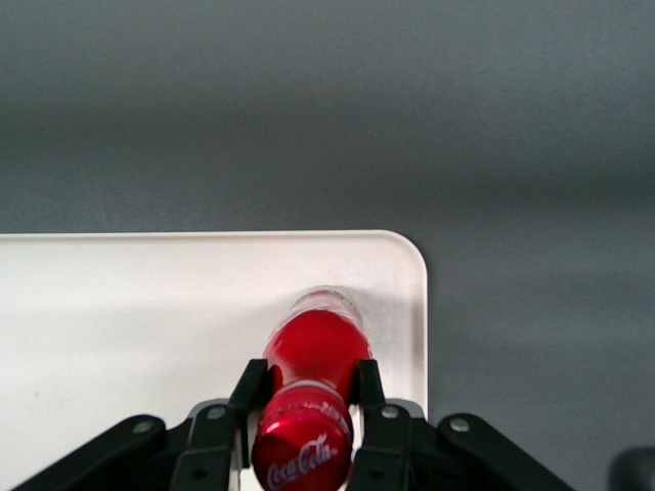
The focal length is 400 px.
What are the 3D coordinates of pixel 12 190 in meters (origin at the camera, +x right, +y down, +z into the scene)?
(-0.253, -0.044, 0.310)

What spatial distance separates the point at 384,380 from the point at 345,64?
0.241 meters

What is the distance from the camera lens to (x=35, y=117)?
0.310m

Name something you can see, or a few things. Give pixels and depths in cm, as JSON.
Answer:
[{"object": "tray", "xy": [154, 307], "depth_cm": 30.3}]

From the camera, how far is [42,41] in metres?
0.310

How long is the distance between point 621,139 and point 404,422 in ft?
0.992

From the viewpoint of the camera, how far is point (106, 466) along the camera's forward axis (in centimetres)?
9.0

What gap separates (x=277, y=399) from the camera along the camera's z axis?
0.120 meters

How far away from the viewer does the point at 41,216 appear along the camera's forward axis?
30.9 centimetres

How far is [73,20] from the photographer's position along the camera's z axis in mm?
309

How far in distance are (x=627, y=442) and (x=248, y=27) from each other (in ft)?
1.393

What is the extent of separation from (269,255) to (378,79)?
0.158 meters

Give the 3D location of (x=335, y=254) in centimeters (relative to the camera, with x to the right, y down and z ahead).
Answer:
(0.2, 0.6, 29.8)

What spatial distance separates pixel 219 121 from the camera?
0.998 feet

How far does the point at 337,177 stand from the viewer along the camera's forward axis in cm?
30.0
